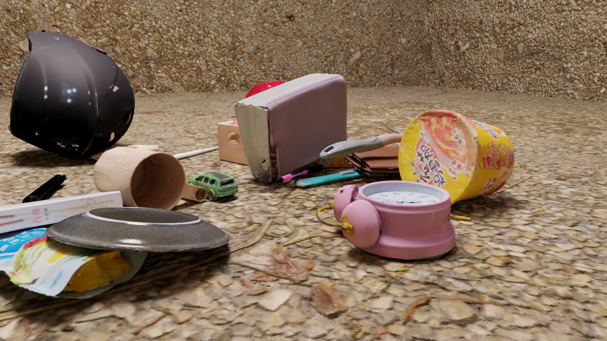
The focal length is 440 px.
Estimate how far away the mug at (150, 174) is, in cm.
61.7
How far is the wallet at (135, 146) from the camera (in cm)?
90.8
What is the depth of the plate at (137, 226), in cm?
45.5
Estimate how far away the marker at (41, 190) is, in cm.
65.4
